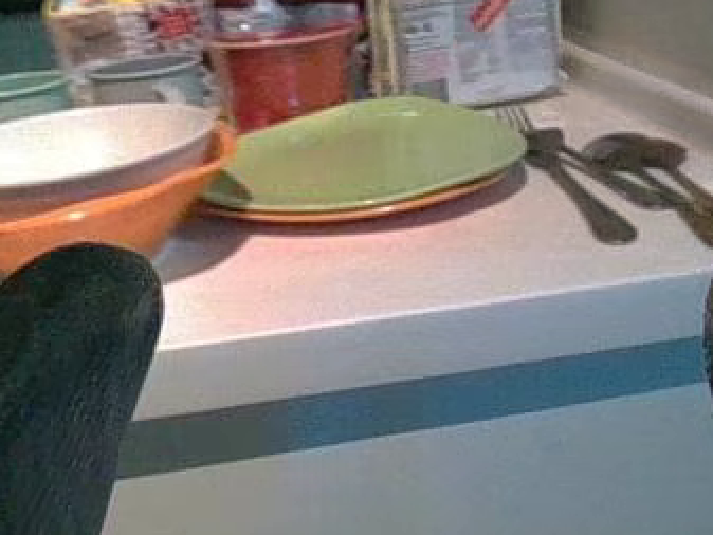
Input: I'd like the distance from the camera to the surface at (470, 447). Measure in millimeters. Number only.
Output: 435
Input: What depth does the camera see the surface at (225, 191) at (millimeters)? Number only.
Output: 534
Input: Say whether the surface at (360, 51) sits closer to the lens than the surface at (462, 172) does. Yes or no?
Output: no
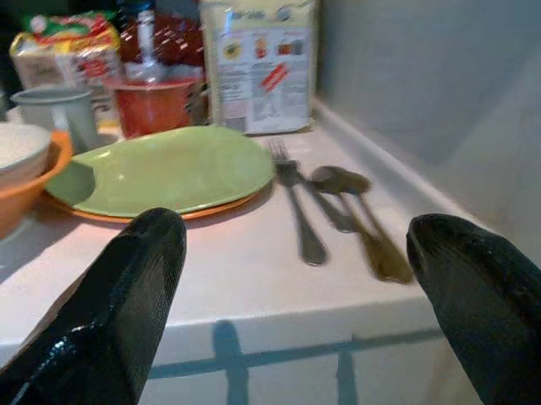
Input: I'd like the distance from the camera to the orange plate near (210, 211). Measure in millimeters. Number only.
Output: 278
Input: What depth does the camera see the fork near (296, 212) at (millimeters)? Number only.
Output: 311
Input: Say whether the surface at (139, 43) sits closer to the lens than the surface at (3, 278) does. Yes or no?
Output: no
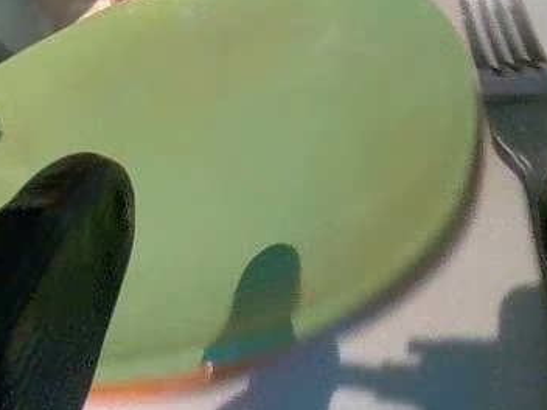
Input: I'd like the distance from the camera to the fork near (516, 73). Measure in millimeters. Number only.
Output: 206
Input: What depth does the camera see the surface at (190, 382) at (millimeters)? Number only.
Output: 164
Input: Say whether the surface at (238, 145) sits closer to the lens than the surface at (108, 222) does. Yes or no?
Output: no
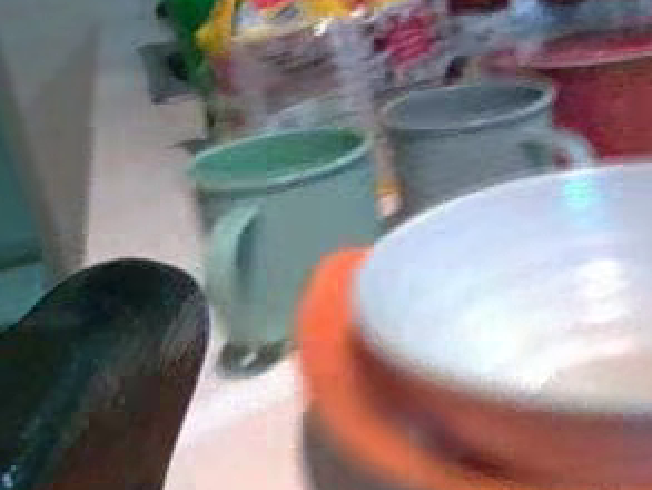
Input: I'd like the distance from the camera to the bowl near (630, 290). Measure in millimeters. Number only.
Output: 293
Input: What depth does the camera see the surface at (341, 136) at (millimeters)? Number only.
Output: 414
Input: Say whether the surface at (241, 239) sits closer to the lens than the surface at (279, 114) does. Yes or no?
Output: yes
